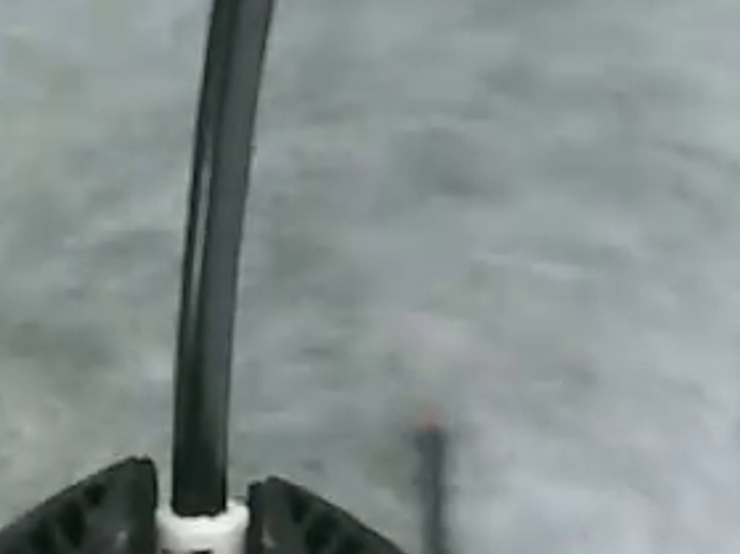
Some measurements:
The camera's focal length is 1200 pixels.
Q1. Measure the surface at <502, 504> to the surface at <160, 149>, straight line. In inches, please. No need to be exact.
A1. They're about 3 in apart.

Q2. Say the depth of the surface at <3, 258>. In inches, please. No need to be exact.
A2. It's 6 in away.

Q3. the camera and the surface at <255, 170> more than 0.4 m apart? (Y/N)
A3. N.

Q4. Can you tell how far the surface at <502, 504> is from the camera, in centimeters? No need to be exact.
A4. It's about 18 cm away.

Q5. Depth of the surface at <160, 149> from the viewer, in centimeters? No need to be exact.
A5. I'd say 15 cm.

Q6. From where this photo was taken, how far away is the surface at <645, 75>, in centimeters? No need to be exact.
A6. Depth: 17 cm.

